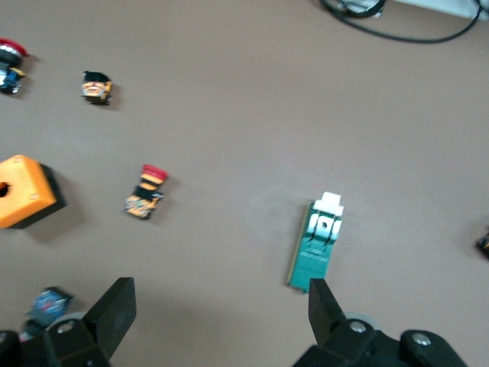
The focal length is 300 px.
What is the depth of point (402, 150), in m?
0.461
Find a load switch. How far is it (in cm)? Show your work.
Pixel: (316, 241)
Opposite edges: (301, 291), (331, 193)
Span in the image = sqrt((331 - 301)^2 + (291 - 193)^2) = 102 px
Actual span ≈ 13.9 cm
Distance from the camera = focal length * actual span / span in the image = 300 * 13.9 / 102 = 40.9 cm
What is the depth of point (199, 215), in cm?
44.3
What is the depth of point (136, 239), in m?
0.437
